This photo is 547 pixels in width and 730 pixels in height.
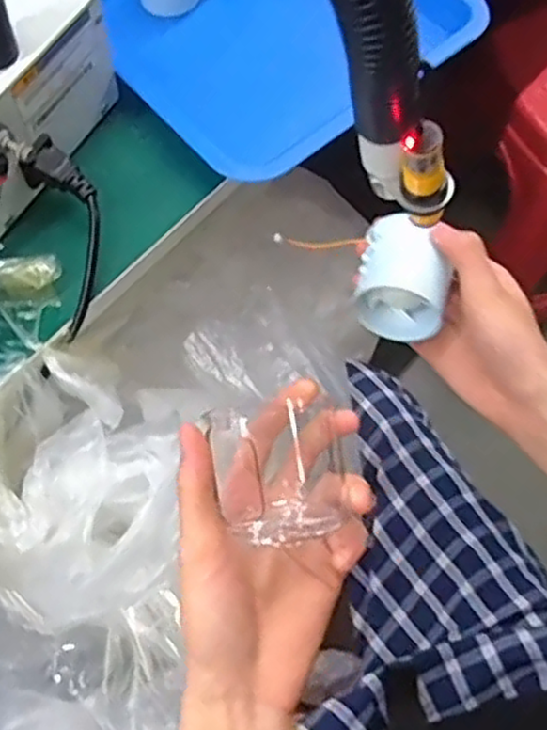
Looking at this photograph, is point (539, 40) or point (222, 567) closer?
point (222, 567)

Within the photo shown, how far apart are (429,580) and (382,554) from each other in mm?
42

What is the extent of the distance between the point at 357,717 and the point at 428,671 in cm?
6.2

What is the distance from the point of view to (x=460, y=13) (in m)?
0.540

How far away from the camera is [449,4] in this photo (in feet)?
1.779

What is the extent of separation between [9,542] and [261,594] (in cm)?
17.6

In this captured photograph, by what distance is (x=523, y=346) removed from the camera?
1.325 feet

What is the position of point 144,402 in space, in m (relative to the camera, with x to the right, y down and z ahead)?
(-0.106, 0.028, 0.580)

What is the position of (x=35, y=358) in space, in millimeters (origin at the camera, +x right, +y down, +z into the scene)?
(-152, -5, 448)

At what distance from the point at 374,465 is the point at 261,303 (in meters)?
0.172

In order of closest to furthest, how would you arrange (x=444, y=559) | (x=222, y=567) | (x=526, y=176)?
1. (x=222, y=567)
2. (x=444, y=559)
3. (x=526, y=176)

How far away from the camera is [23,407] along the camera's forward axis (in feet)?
1.497

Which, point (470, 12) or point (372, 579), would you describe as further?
point (372, 579)

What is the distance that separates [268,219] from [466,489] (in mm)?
292

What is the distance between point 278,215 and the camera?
65.9 centimetres

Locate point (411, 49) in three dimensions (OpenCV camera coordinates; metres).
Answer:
(0.052, -0.121, 0.266)

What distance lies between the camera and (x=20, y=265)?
0.449 m

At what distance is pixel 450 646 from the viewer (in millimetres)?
559

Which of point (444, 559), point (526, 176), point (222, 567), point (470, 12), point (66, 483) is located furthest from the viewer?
point (526, 176)

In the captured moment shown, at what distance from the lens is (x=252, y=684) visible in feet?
1.043

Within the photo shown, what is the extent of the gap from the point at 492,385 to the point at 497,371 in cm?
1.0

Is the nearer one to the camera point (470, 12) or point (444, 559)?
point (470, 12)

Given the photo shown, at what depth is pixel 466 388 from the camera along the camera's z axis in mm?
438
